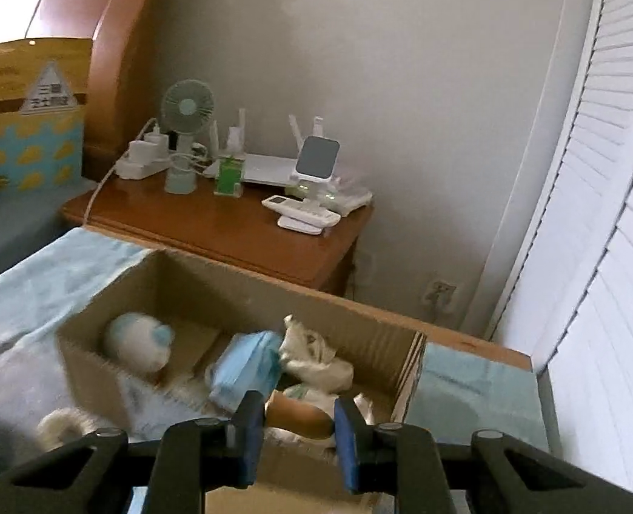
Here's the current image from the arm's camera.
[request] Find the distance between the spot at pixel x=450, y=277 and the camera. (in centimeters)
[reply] The spot at pixel x=450, y=277 sits about 100.3 cm away.
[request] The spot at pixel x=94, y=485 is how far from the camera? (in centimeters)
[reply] Around 6.0 cm.
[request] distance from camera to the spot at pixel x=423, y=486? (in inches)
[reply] I'd say 2.8 in.
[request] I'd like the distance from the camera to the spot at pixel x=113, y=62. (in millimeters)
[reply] It's about 798 mm away.
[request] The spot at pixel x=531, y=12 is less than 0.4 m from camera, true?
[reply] No.
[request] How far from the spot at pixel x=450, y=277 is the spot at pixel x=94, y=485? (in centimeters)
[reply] Somewhere around 100.3 cm.
